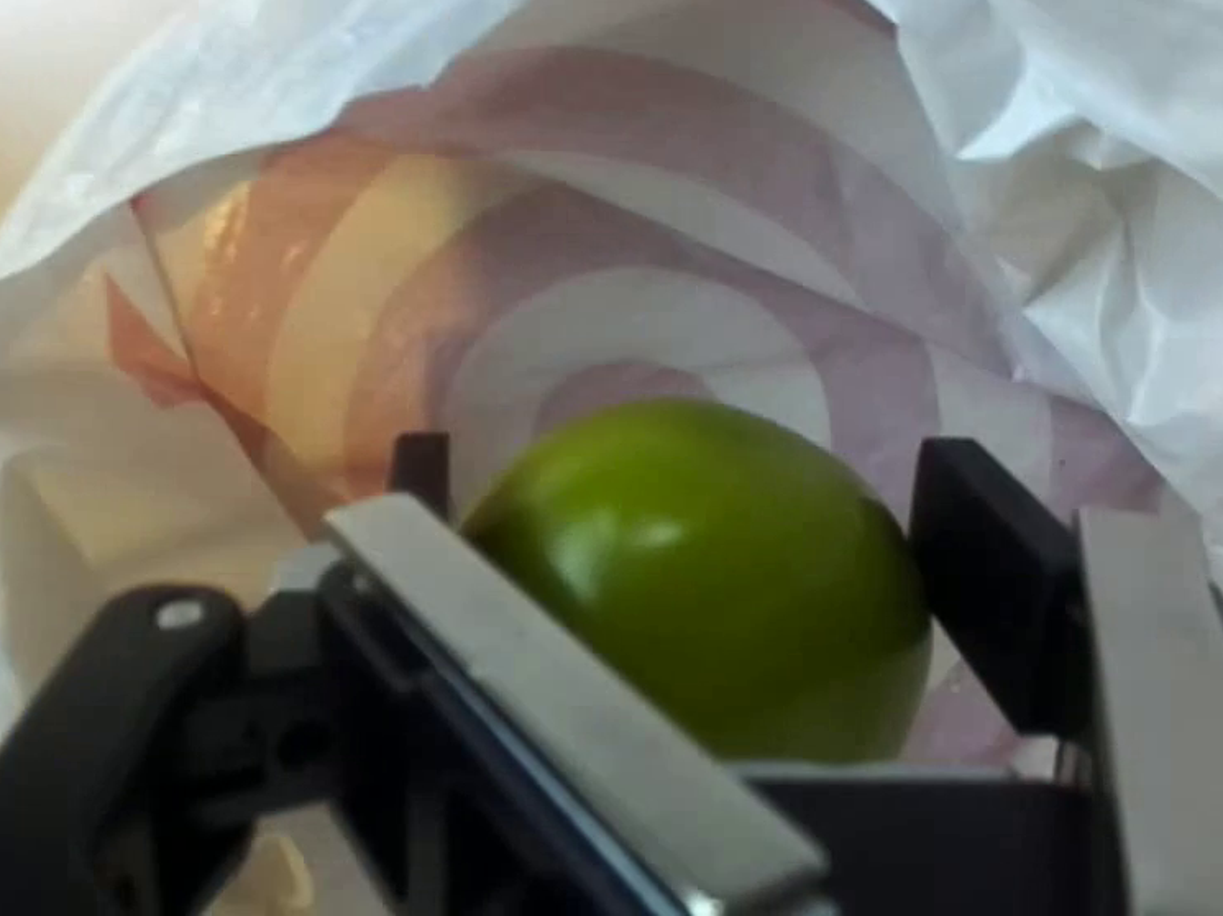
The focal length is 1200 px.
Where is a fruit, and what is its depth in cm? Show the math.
Pixel: (716, 590)
Opposite edges: (565, 425), (909, 724)
Size in pixels = sqrt((909 - 565)^2 + (724 - 425)^2) = 456 px
True size ≈ 5.4 cm
Distance = focal length * true size / size in pixels = 1200 * 5.4 / 456 = 14.2 cm
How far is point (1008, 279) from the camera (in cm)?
23.6
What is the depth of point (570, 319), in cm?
26.6
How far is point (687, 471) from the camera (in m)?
0.138
